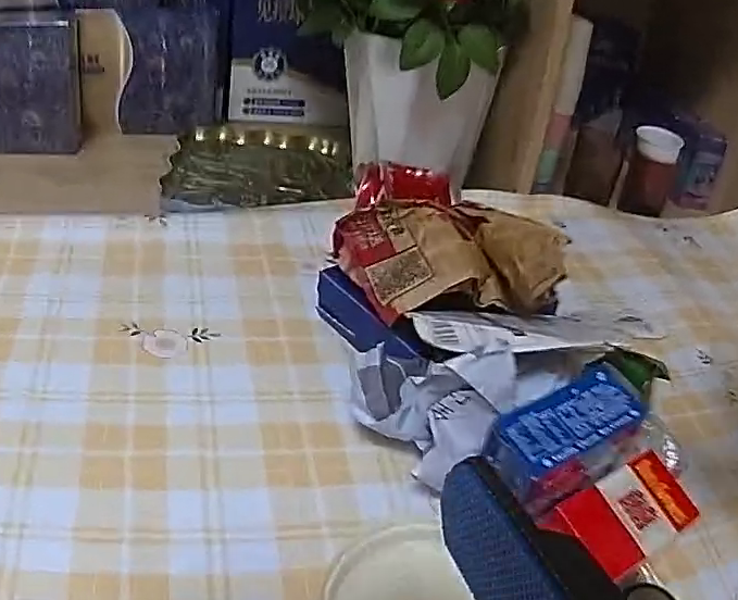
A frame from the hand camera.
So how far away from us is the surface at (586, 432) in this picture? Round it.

The surface at (586, 432) sits about 32 centimetres away.

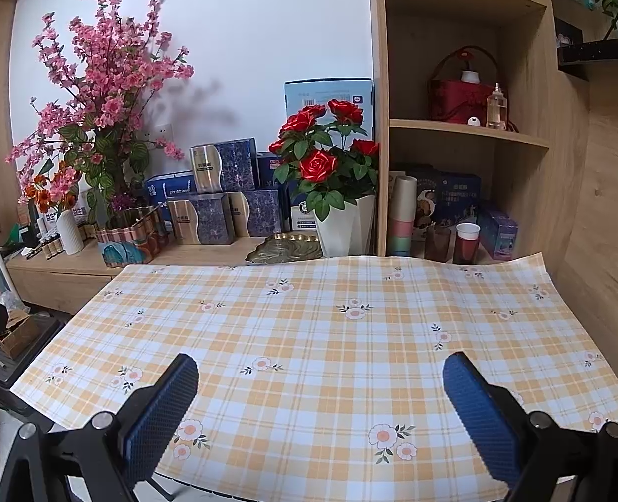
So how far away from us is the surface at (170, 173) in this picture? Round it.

The surface at (170, 173) sits about 113 centimetres away.

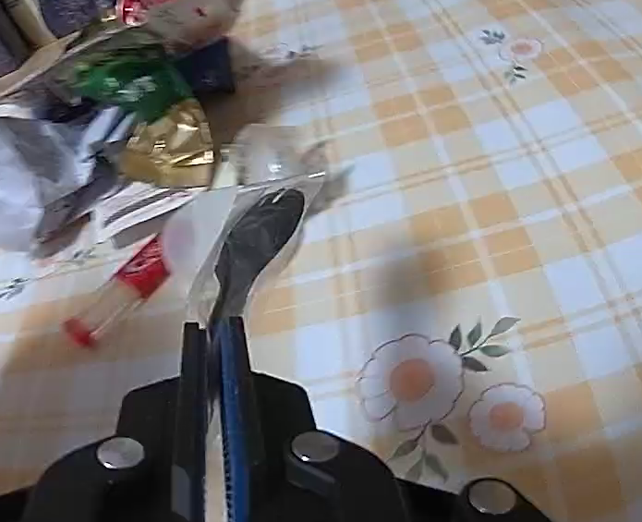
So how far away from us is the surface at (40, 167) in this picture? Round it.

The surface at (40, 167) sits about 29 centimetres away.

